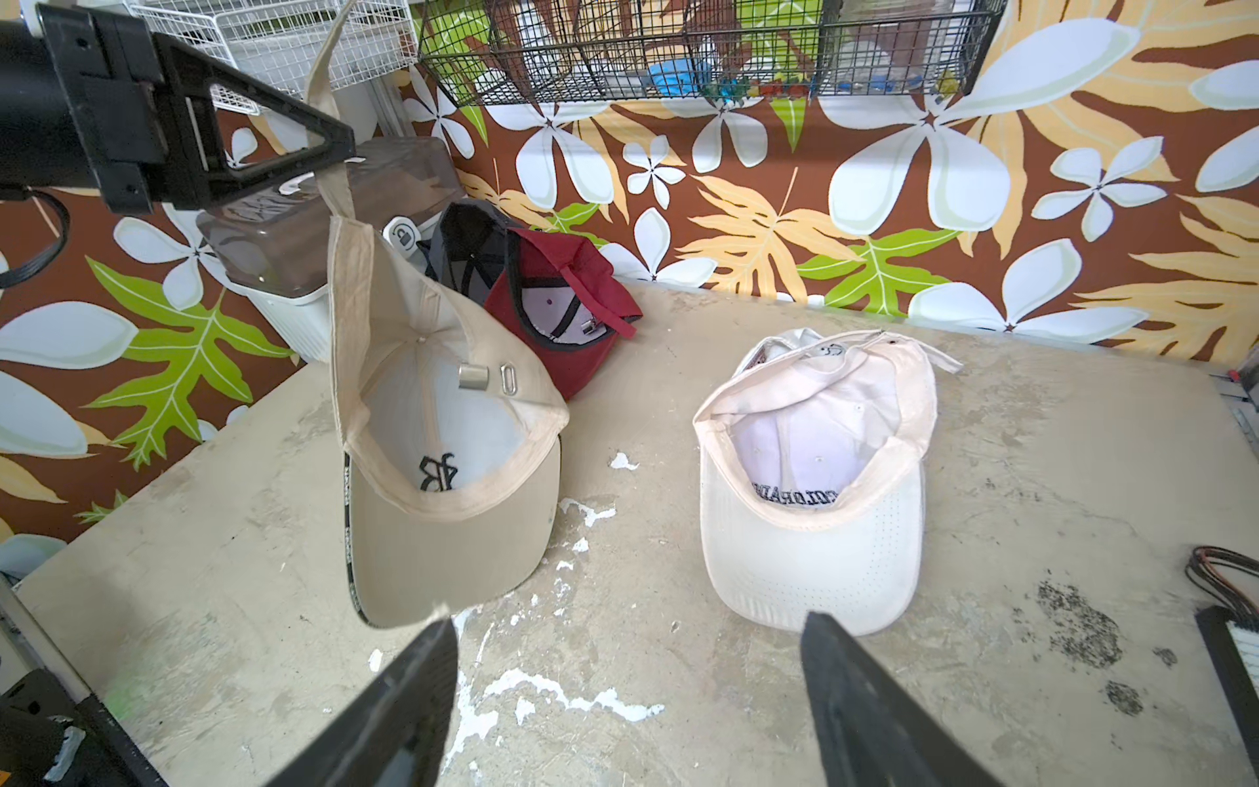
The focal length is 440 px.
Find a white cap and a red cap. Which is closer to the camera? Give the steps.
White cap: pixel (815, 427), depth ~ 45.9 cm
Red cap: pixel (557, 299), depth ~ 67.9 cm
Comparison: 45.9 < 67.9
Closer to the camera: white cap
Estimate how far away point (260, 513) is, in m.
0.50
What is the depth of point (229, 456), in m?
0.58
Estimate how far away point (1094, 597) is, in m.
0.34
